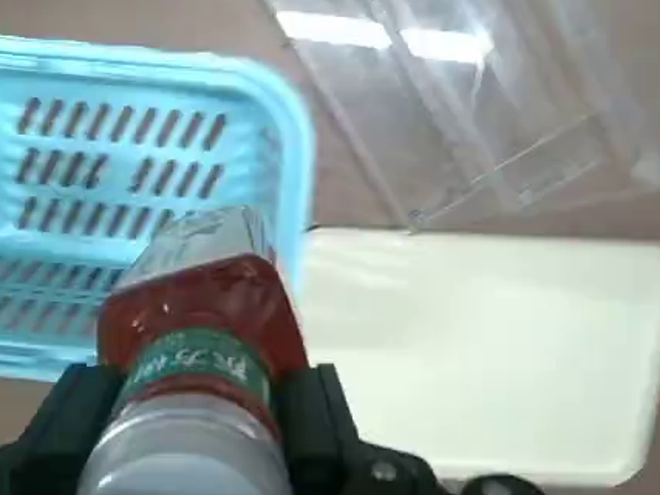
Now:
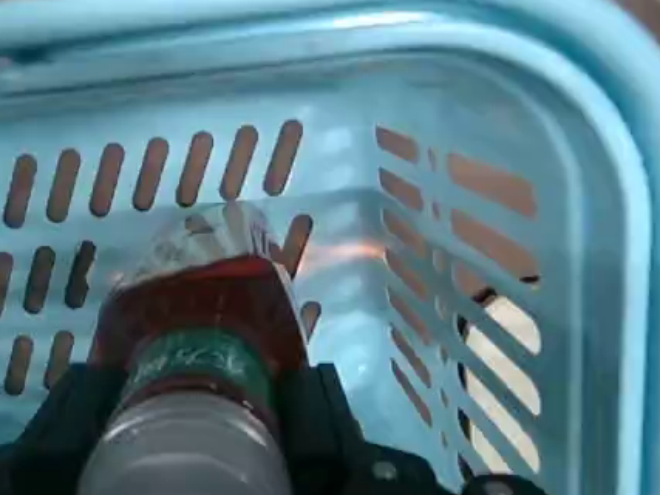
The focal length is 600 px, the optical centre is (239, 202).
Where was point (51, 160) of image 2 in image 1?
[95, 107]
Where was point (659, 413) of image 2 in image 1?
[292, 223]
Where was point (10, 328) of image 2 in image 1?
[50, 192]
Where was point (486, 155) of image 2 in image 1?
[273, 135]
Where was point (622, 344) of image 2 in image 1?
[284, 197]
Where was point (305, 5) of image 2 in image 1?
[198, 68]
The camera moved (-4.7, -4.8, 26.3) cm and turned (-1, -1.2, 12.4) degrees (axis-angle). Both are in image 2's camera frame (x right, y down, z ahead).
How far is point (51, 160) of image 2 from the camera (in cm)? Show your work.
Same point in image 1: (95, 107)
Lens distortion: small
Without the rotation = (95, 107) rotated by (1, 1.2, -12.4) degrees = (90, 129)
Parallax in x = 90 - 51 = 39 px
Pixels from centre = 90 - 239 = -149 px
Depth = (focal length × move right - pixels from centre × move ahead) / parallax = (600 × (-4.7) - (-149) × 26.3) / 39 = (-2820 - (-3918.7)) / 39 = 1098.7 / 39 = 28.2 cm
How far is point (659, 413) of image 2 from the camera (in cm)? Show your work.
Same point in image 1: (292, 223)
Lens distortion: small
Without the rotation = (292, 223) rotated by (1, 1.2, -12.4) degrees = (307, 199)
Parallax in x = 307 - 659 = -352 px
Pixels from centre = 307 - 239 = 68 px
Depth = (focal length × move right - pixels from centre × move ahead) / parallax = (600 × (-4.7) - 68 × 26.3) / (-352) = (-2820 - 1788.4) / (-352) = -4608.4 / (-352) = 13.1 cm
